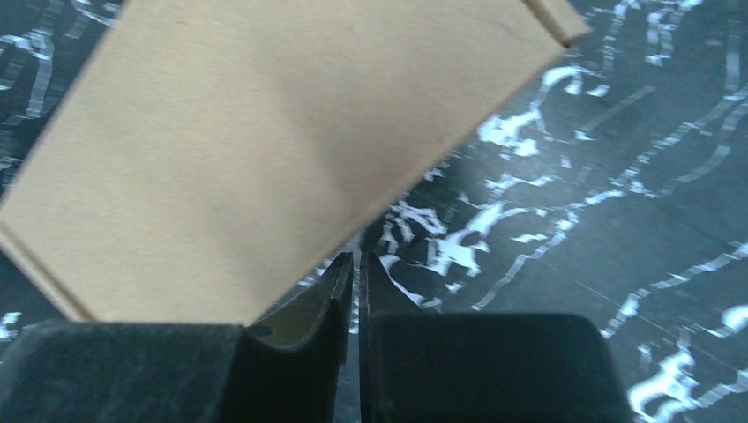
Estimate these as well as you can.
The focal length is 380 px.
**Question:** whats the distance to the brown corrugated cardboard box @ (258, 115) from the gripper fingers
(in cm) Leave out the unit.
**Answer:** 6.7

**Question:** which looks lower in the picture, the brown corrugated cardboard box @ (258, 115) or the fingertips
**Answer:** the fingertips

